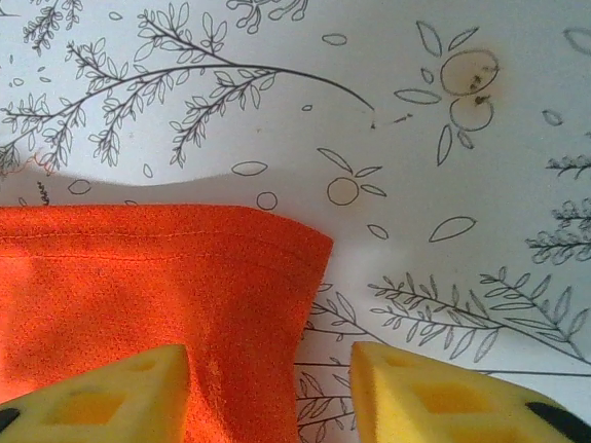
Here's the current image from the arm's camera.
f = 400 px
The flowered desk cover at (398,107) is at a depth of ten centimetres.
Aligning the TCP with the orange cloth at (50,292) requires a shift to the left.
Relative to the gripper, the flowered desk cover at (398,107) is on the right.
The distance between the camera and the orange cloth at (50,292) comes out to thirteen centimetres.
